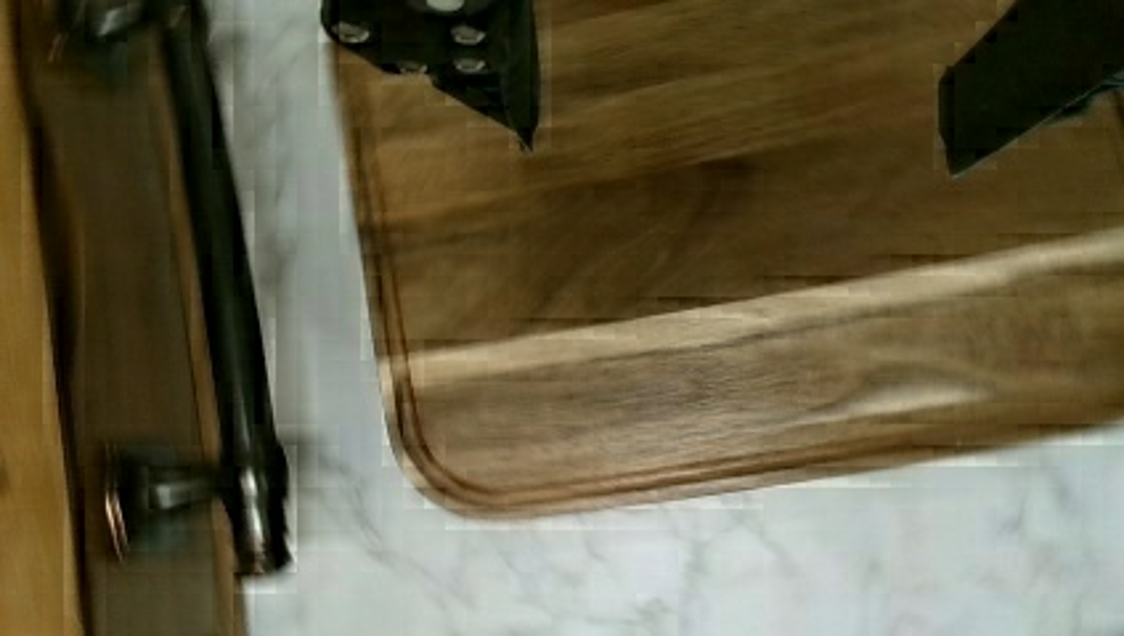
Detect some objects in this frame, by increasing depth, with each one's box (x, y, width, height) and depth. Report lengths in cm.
- wooden drawer: [0, 3, 241, 633], 33.9 cm
- wooden cutting board: [337, 0, 787, 517], 40.9 cm

